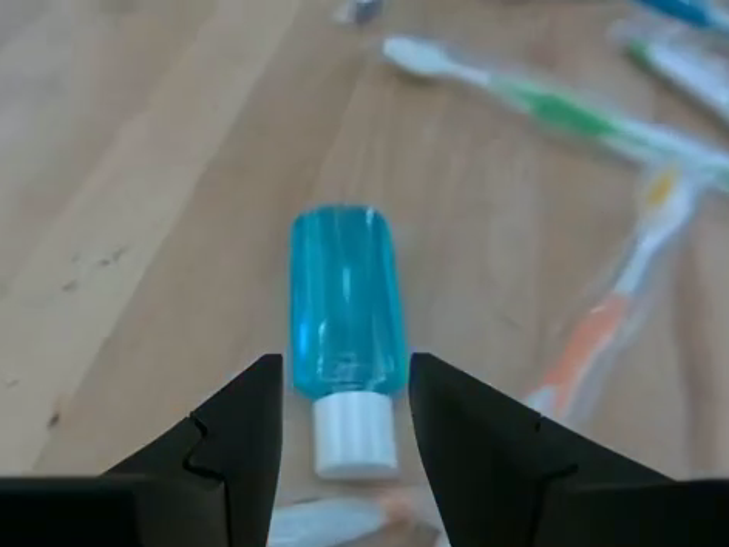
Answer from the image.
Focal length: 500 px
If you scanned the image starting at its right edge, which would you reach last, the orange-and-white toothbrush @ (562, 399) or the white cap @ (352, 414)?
the white cap
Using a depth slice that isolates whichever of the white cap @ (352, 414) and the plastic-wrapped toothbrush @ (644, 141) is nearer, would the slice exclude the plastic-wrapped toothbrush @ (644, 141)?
yes
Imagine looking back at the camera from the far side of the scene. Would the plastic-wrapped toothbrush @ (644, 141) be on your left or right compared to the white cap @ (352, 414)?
left
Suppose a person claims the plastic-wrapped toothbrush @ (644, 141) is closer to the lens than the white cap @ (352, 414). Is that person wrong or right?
wrong
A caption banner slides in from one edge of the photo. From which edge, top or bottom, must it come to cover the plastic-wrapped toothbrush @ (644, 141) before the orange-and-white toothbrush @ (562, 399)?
top
